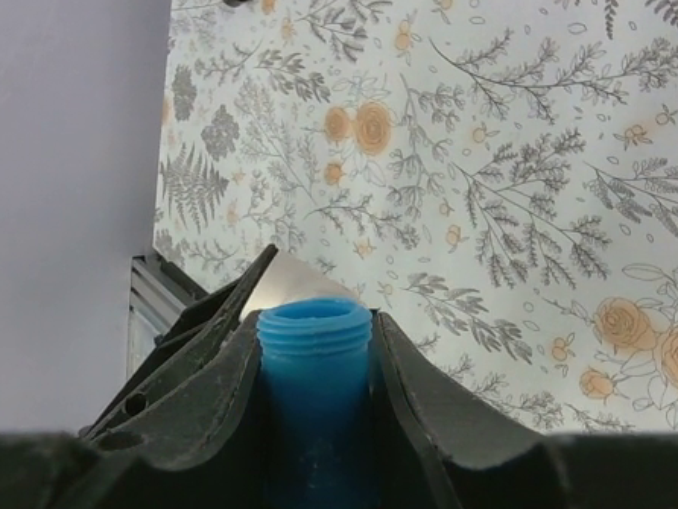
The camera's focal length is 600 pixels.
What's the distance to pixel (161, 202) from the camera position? 0.727 meters
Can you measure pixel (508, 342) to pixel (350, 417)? 0.285 meters
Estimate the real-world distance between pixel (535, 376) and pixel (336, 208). 0.205 meters
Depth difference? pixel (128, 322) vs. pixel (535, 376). 0.482 meters
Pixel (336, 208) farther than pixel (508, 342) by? 0.111 meters
